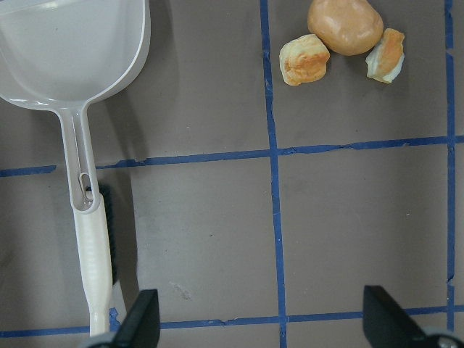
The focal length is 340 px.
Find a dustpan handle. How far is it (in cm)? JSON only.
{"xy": [73, 119], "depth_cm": 39.8}
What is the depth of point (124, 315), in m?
0.49
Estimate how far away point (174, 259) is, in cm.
47.7
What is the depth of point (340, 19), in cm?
38.8
